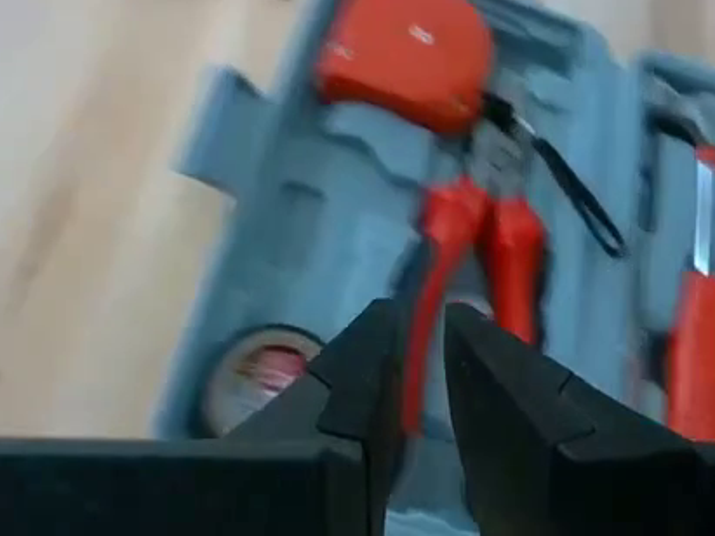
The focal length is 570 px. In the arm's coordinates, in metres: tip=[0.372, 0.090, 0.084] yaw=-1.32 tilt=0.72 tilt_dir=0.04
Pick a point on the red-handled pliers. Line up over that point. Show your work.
Red-handled pliers: at (479, 213)
Going straight down, the gripper lands at: (348, 377)
Gap right in the picture ~ 0.044 m
Gap up in the picture ~ 0.057 m
Picture right, in the arm's axes = (cos(yaw), sin(yaw)) = (cos(-1.32), sin(-1.32)) = (0.248, -0.969)
Picture up, in the arm's axes = (-sin(yaw), cos(yaw)) = (0.969, 0.248)
Move = gap right * picture right + gap up * picture up = 0.044 * (0.248, -0.969) + 0.057 * (0.969, 0.248) = (0.066, -0.028) m
Goal = tip + move = (0.372, 0.090) + (0.066, -0.028) = (0.438, 0.062) m
Length of the move = sqrt(0.066**2 + (-0.028)**2) = 0.072 m
Lined up before moving (within 0.02 m)? 0.072 >= 0.02, so no
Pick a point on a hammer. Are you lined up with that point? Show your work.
Hammer: at (703, 119)
Going straight down, the gripper lands at: (348, 377)
Gap right in the picture ~ 0.147 m
Gap up in the picture ~ 0.105 m
Picture right, in the arm's axes = (cos(yaw), sin(yaw)) = (cos(-1.32), sin(-1.32)) = (0.248, -0.969)
Picture up, in the arm's axes = (-sin(yaw), cos(yaw)) = (0.969, 0.248)
Move = gap right * picture right + gap up * picture up = 0.147 * (0.248, -0.969) + 0.105 * (0.969, 0.248) = (0.138, -0.116) m
Goal = tip + move = (0.372, 0.090) + (0.138, -0.116) = (0.510, -0.026) m
Length of the move = sqrt(0.138**2 + (-0.116)**2) = 0.180 m
Lined up (within 0.02 m)? 0.180 >= 0.02, so no
